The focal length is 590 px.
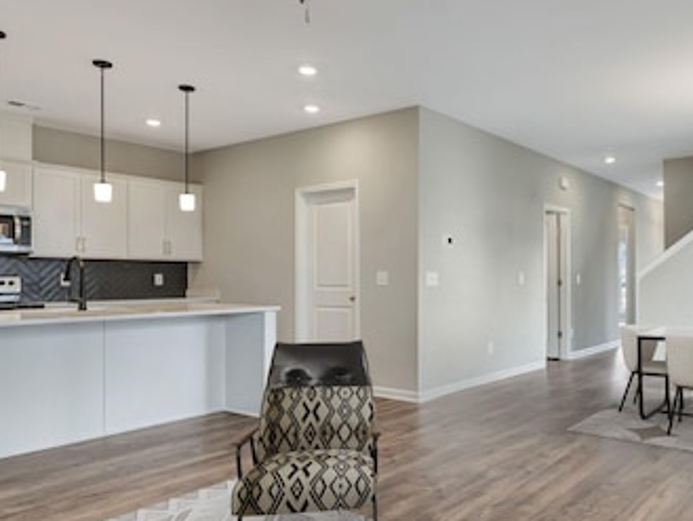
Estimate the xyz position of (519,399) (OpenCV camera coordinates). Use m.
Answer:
(1.68, 1.34, 5.43)

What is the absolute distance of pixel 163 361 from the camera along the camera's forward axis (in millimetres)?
5167

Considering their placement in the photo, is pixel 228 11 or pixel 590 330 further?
pixel 590 330

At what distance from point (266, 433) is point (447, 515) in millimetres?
1000

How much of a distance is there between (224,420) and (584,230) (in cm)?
585

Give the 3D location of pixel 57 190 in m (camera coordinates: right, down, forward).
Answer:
(-2.90, -0.71, 6.89)

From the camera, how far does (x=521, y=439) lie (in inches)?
163

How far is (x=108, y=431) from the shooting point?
4834 mm

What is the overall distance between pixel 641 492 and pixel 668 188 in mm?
5996

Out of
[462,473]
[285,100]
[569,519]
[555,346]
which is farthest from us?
[555,346]

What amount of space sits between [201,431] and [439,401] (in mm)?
2071

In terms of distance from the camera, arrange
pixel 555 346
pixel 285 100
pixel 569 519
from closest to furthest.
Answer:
1. pixel 569 519
2. pixel 285 100
3. pixel 555 346

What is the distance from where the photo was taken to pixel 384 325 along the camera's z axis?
577cm

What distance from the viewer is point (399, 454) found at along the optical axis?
155 inches

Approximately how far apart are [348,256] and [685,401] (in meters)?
3.63

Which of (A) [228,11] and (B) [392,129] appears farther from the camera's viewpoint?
(B) [392,129]

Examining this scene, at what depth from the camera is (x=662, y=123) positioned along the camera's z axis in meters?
5.73

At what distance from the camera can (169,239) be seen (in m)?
7.71

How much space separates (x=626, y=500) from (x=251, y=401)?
3.29 metres

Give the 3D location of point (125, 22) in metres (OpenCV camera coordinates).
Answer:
(-1.35, -1.51, 4.14)

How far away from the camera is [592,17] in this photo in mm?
3468

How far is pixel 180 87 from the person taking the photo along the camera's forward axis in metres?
5.45
